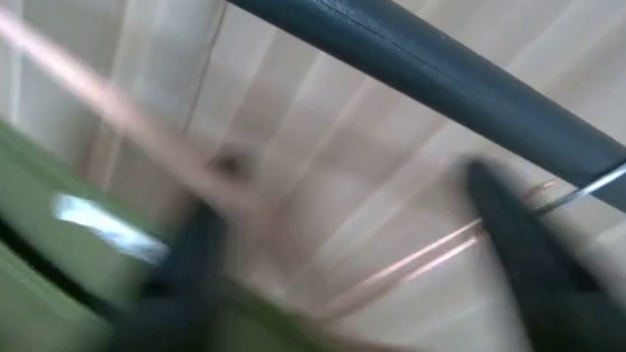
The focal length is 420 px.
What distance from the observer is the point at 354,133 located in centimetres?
65.9

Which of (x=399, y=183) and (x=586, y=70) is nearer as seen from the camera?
(x=586, y=70)

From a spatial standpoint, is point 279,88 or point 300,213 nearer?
point 279,88

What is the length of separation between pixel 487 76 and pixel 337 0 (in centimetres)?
5.6

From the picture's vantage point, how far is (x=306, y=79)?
0.59 meters

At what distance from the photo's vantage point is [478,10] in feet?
1.58

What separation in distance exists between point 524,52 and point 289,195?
460 millimetres

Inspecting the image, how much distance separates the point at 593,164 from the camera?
163mm

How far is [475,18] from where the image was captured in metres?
0.49

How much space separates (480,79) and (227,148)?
0.62 m

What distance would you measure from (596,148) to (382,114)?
1.542ft

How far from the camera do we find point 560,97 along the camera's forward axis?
55.7 centimetres

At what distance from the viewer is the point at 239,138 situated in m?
0.70

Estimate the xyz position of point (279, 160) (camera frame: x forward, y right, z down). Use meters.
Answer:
(0.725, -0.057, -0.026)

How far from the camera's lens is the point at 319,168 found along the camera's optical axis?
0.73 metres

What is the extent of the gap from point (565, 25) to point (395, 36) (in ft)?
1.54

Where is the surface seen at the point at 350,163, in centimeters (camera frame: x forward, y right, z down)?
(71.2, 6.4, -2.1)

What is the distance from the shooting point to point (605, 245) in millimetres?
700

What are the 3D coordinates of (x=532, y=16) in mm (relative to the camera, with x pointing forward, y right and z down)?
(477, 253, -184)

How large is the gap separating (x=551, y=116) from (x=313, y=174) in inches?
23.67
